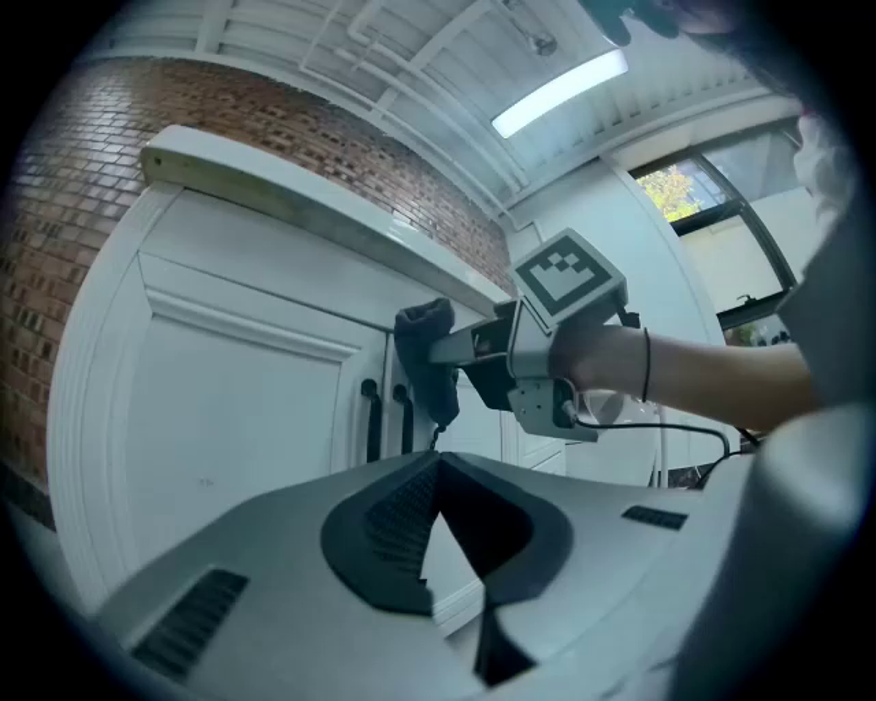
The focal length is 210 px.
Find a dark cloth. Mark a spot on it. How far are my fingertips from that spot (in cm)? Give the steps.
Where the fingertips would meet: at (449, 441), depth ~ 11.0 cm
Dark cloth: at (424, 325), depth ~ 21.6 cm
Ahead = object depth - fingertip depth = 21.6 - 11.0 = 10.6 cm
Right of the fingertips ~ -1.9 cm
Down from the fingertips ~ -7.6 cm
Distance = sqrt(ahead**2 + right**2 + down**2) = sqrt(10.6**2 + (-1.9)**2 + (-7.6)**2) = 13.2 cm
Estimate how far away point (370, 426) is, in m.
0.203
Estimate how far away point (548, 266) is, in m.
0.137
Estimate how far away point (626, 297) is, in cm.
12.2
